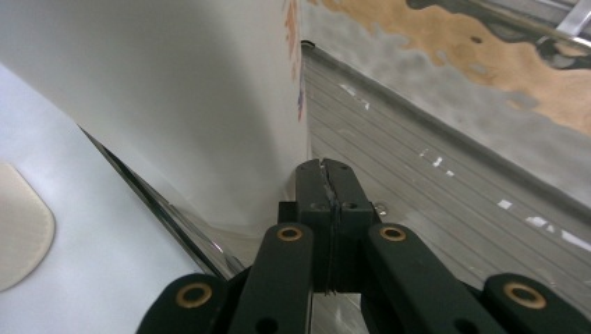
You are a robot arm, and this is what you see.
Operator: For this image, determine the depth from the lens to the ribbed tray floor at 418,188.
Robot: Approximately 0.172 m.
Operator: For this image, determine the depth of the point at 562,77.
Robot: Approximately 0.126 m.
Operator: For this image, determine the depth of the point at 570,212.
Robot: Approximately 0.157 m.
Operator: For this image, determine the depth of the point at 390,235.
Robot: Approximately 0.071 m.
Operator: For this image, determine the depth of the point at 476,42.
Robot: Approximately 0.141 m.
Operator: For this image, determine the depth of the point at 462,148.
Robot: Approximately 0.180 m.
